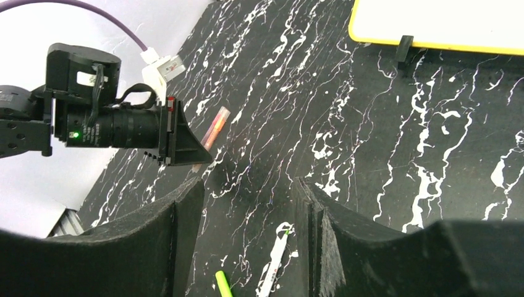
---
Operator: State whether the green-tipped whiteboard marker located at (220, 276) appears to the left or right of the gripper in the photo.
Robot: Left.
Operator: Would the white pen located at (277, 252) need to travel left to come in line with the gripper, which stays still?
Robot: Yes.
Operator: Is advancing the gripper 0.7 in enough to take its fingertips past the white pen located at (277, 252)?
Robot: No.
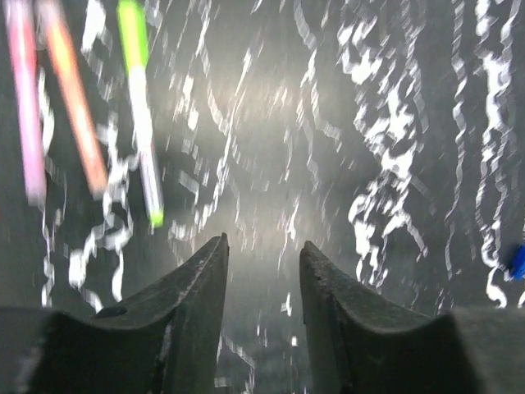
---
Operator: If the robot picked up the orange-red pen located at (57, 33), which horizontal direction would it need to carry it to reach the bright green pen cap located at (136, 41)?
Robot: Right.
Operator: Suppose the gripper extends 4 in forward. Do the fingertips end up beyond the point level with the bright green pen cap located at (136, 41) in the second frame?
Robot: No.
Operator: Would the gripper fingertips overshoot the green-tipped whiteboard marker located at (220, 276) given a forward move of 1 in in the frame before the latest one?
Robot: Yes.
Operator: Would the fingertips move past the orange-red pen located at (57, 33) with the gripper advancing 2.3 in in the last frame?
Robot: No.
